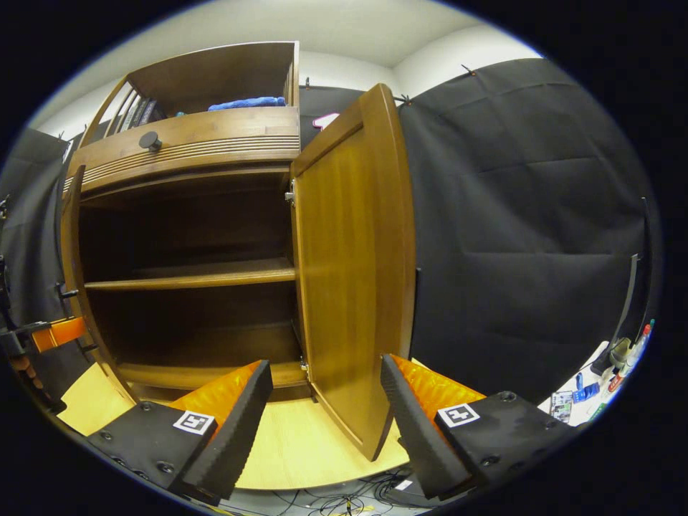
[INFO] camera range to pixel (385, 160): 0.153m
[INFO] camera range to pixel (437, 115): 0.871m
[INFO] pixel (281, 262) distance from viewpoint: 0.553m
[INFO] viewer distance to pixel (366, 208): 0.189m
